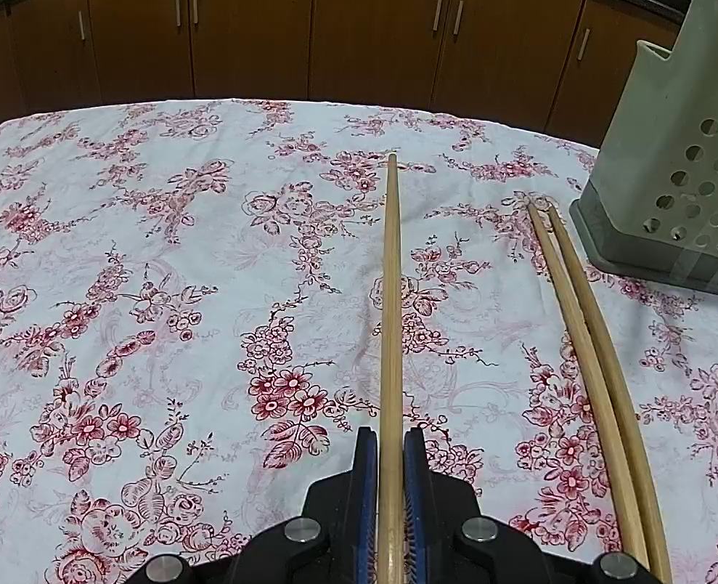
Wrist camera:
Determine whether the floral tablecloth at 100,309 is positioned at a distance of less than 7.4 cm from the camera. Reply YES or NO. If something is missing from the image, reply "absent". NO
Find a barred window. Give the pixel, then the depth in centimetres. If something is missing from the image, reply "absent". absent
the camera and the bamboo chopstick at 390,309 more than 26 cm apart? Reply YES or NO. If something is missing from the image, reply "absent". NO
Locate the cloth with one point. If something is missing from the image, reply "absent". 499,374
